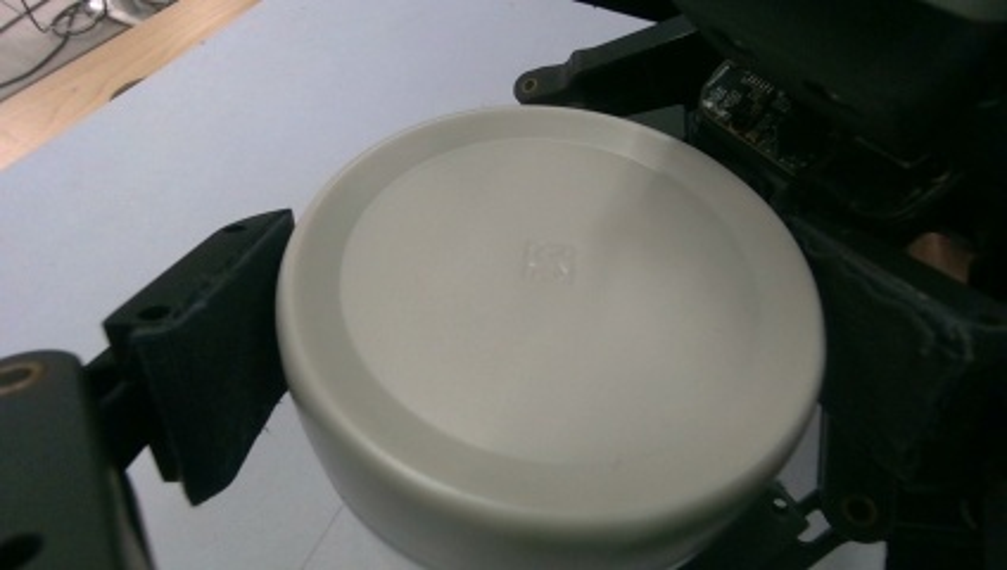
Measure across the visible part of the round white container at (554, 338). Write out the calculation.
Physical span ≈ 7.2 cm
Edges: (281, 338), (822, 338)
Span in pixels = 822 − 281 = 541 px
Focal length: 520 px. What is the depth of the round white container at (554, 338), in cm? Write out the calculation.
Distance from the camera = focal length × physical span ÷ span in pixels = 520 × 7.2 ÷ 541 = 6.9 cm
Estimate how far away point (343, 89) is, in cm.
36.5
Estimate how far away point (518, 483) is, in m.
0.057
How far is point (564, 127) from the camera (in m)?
0.091
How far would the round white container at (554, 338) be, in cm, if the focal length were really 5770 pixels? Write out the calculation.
Distance from the camera = focal length × physical span ÷ span in pixels = 5770 × 7.2 ÷ 541 = 76.8 cm
